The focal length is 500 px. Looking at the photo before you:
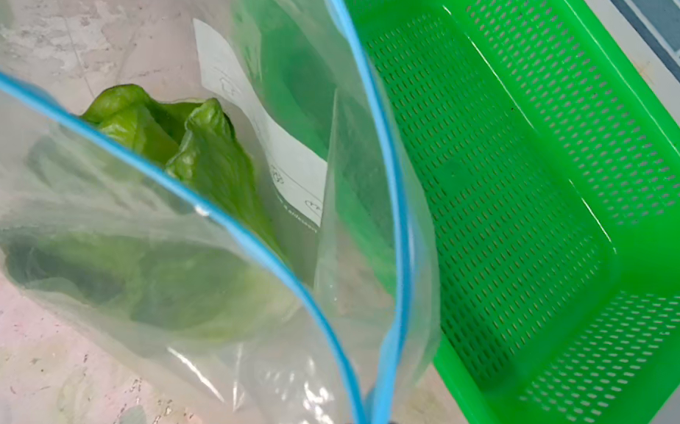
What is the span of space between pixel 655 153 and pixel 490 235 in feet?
0.47

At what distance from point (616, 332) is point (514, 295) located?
0.259 ft

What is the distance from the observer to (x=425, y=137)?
0.44 m

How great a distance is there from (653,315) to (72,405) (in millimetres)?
417

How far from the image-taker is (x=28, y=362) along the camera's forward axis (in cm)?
34.1

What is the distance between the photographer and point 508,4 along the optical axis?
42.9cm

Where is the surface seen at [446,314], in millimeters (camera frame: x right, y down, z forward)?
(86, 75, 406)

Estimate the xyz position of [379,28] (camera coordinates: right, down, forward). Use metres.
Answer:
(0.038, -0.163, 0.455)

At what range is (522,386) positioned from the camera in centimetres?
39.4

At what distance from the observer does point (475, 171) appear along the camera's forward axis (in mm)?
446

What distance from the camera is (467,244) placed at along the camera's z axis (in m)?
0.43

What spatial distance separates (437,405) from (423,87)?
25.3cm

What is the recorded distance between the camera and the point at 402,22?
465 mm

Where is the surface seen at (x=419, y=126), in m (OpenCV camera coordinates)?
(0.073, -0.074, 0.444)

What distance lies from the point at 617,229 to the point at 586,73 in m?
0.14

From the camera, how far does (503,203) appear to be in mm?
443

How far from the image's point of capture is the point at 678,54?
1.699 feet
